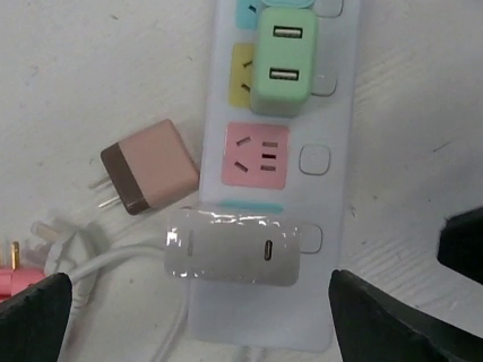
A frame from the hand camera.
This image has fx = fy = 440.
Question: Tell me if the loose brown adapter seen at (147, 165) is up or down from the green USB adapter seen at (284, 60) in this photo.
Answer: down

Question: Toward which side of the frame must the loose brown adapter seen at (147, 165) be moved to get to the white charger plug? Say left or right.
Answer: right

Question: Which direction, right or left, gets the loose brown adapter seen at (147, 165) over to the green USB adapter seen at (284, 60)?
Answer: right

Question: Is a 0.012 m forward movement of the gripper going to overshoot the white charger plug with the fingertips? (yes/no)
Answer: No.

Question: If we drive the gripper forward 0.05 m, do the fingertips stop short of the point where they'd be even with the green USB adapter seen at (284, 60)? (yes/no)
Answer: Yes.

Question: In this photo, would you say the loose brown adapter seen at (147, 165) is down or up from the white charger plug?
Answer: up

